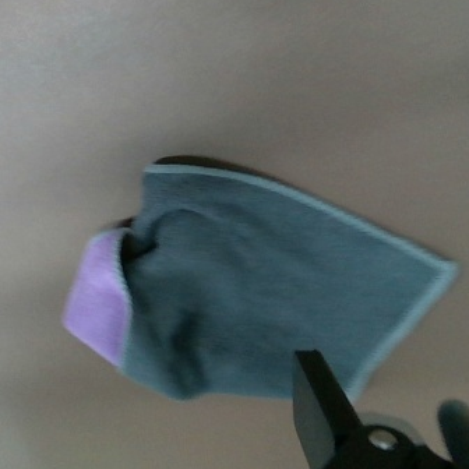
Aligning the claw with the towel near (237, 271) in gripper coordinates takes 2.2 inches right and 1.2 inches down.
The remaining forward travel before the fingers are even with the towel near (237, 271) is 6.9 inches.
